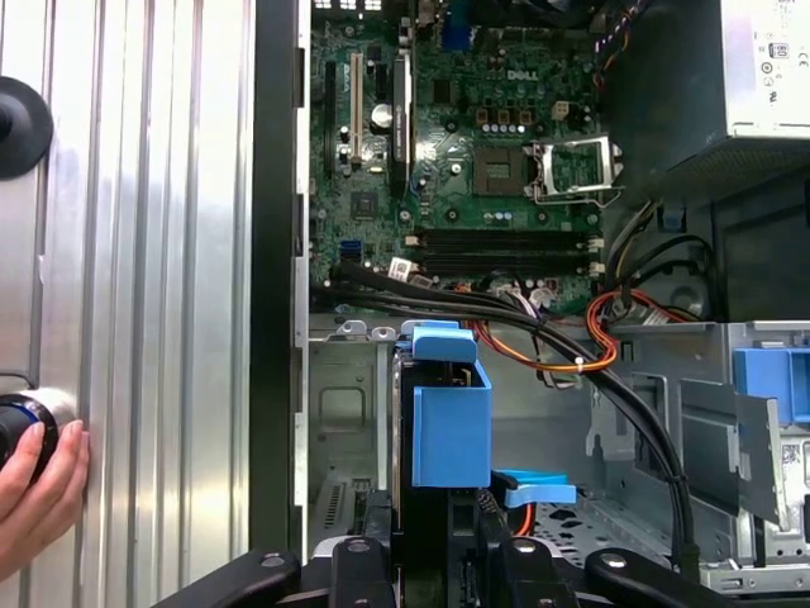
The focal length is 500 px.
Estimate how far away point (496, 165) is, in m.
0.41
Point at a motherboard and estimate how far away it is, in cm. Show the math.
Location: (437, 117)
Endpoints: (456, 282), (459, 28)
Size in the image = √((459 - 456)² + (282 - 28)²) = 254 px
Real size ≈ 20.8 cm
Distance from the camera = focal length · real size / size in the image = 500 · 20.8 / 254 = 40.9 cm
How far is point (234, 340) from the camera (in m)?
0.41
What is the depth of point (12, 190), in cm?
40.2
